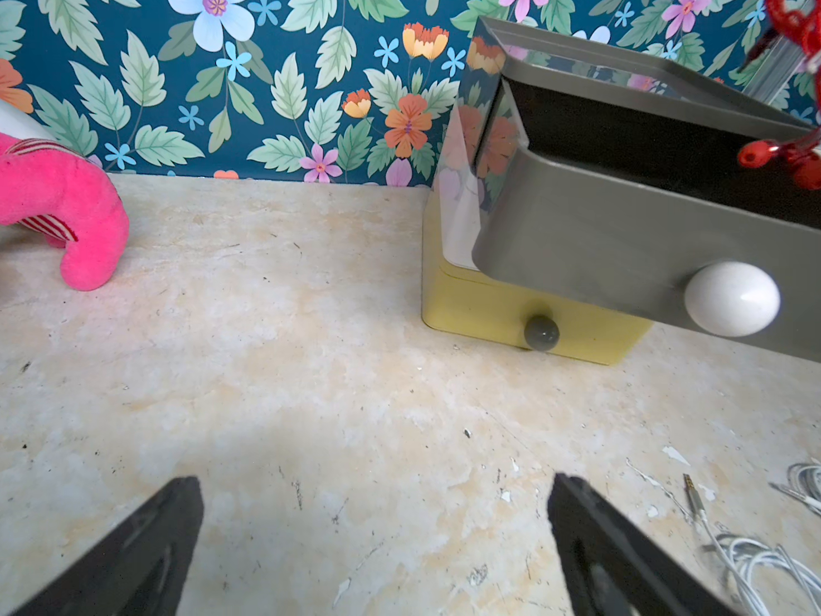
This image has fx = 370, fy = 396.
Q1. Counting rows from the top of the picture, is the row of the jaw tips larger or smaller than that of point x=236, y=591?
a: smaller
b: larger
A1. a

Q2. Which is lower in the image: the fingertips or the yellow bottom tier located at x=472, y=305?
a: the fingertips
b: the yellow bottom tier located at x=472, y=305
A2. a

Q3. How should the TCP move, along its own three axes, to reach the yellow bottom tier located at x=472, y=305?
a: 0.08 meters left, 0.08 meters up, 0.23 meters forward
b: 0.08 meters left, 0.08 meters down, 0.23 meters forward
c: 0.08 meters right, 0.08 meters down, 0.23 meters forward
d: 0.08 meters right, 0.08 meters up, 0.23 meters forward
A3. c

